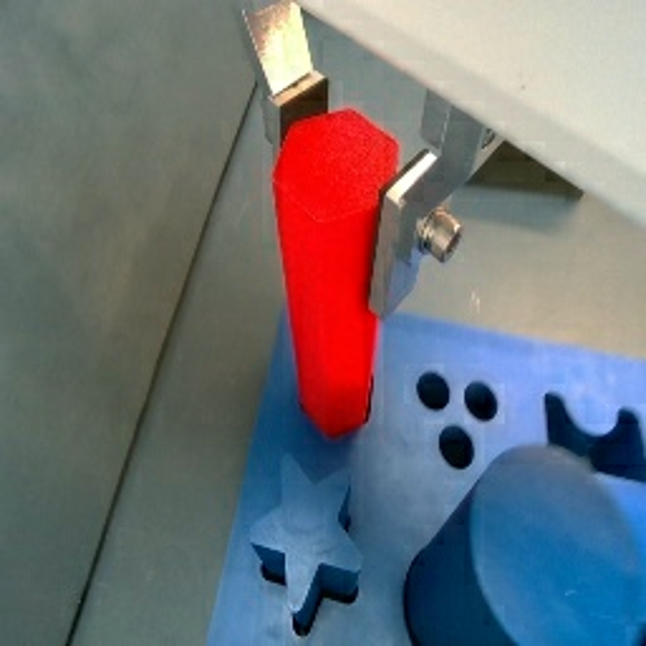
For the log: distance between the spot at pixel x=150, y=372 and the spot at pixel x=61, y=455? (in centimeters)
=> 6.9cm
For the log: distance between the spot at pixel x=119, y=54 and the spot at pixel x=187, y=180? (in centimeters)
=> 8.7cm
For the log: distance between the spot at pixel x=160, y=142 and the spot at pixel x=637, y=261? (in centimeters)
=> 40.1cm
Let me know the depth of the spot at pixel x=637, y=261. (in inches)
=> 12.8in
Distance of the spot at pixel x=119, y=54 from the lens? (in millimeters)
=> 311mm
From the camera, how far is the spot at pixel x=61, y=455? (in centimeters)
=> 23.4cm
